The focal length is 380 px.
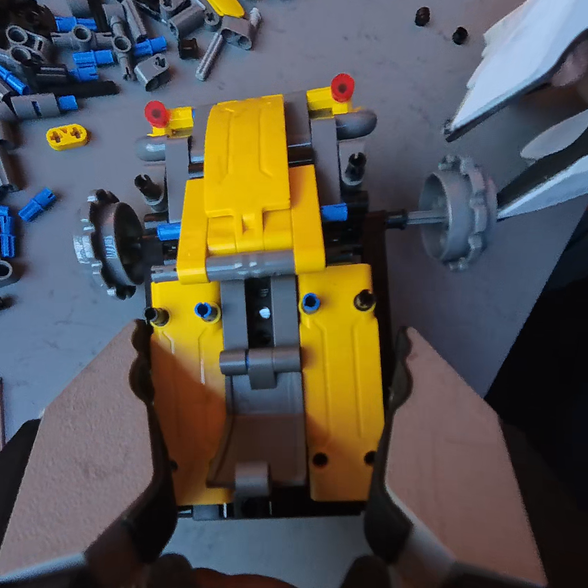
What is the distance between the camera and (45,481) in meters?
0.065

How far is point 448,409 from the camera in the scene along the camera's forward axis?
8.9 centimetres

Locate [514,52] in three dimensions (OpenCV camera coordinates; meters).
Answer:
(0.063, -0.067, 0.129)

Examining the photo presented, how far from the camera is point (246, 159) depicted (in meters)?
0.122

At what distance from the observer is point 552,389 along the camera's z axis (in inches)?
10.69

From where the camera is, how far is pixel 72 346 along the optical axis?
0.151 meters

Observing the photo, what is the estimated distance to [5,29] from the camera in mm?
171

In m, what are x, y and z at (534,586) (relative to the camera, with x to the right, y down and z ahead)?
(0.036, 0.045, 0.053)

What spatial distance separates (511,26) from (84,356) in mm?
186

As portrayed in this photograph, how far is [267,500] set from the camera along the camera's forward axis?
109 mm

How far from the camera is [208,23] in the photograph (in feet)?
0.657

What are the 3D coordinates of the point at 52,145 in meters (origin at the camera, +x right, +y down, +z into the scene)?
(-0.100, -0.058, 0.165)

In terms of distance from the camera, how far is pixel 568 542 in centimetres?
5.9

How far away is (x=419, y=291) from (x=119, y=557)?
0.188 meters
